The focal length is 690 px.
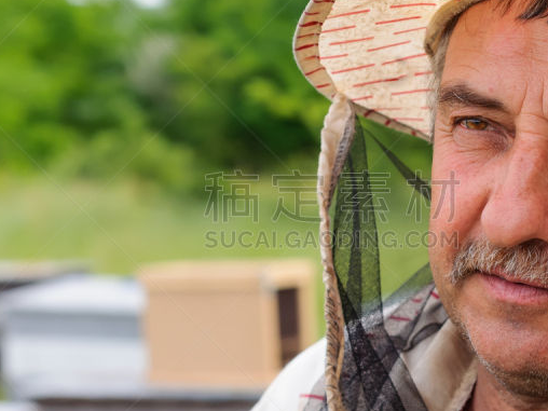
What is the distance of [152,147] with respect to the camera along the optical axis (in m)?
13.4

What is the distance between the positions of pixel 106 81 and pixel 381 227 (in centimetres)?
1456

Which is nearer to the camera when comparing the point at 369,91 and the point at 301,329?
the point at 369,91

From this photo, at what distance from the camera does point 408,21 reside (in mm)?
1256

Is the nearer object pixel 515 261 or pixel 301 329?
pixel 515 261

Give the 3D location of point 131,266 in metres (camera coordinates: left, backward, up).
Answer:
(2.09, -10.41, -0.91)

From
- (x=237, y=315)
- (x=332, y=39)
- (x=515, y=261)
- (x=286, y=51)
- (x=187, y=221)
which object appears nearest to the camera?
(x=515, y=261)

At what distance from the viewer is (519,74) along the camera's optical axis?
0.99 m

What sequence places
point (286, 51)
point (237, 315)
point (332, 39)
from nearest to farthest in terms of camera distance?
point (332, 39) < point (237, 315) < point (286, 51)

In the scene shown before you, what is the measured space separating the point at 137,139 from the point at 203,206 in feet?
8.26

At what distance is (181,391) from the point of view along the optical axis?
10.5 ft

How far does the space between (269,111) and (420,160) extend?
888cm

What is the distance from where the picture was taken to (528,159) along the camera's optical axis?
3.18 feet

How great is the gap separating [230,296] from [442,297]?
212 cm

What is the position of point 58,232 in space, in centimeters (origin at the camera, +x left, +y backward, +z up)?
(355, -1181, -45)

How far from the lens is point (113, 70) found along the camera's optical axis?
607 inches

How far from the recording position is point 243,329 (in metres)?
3.17

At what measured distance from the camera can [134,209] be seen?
12.5 m

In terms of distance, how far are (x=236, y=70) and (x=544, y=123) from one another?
33.0ft

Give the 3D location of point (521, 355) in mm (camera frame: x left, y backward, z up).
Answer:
(-363, -992, -221)

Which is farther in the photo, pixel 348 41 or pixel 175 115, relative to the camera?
pixel 175 115

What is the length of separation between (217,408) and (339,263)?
7.13ft

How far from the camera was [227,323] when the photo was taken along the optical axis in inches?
125
